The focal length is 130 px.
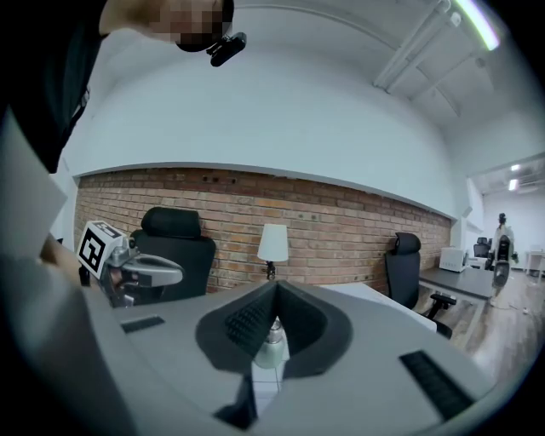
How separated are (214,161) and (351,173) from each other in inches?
32.31

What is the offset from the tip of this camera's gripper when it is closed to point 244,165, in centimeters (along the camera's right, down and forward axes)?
(-16.6, -32.5, 56.2)

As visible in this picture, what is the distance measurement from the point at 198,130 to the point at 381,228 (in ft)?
4.91

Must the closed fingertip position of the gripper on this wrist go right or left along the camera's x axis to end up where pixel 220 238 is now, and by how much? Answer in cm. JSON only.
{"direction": "left", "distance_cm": 33.5}

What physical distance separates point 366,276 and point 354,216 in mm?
487

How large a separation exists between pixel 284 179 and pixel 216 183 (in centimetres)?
44.5

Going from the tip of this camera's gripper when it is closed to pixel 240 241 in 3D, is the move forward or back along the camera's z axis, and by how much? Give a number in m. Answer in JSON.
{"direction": "forward", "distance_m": 0.654}

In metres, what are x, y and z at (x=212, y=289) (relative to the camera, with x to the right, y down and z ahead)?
(-0.413, 0.484, 0.711)

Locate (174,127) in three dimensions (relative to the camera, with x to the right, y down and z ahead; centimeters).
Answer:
(-67.8, -58.8, 62.4)

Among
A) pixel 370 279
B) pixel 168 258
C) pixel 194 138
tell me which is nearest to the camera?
pixel 168 258

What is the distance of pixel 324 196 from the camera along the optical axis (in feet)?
2.75

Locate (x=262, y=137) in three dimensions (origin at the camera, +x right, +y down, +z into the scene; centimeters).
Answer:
(-7.9, -45.2, 68.0)

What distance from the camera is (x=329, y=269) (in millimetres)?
801

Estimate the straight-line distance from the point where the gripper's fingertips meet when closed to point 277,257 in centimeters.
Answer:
50.1

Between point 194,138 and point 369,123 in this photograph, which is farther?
point 369,123

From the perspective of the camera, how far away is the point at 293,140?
0.70 metres

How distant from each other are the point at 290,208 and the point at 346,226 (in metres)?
0.42

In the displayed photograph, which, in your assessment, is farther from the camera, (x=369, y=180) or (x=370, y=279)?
(x=370, y=279)

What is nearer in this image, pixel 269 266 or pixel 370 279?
pixel 269 266

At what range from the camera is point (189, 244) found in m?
0.65

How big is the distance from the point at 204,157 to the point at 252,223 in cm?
47.7

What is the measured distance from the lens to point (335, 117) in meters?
0.75

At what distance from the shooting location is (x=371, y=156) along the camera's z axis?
756 mm

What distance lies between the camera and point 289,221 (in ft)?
2.63

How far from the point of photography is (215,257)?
73.5cm

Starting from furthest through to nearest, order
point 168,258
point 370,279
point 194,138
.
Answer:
point 370,279 → point 194,138 → point 168,258

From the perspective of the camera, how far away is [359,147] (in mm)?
750
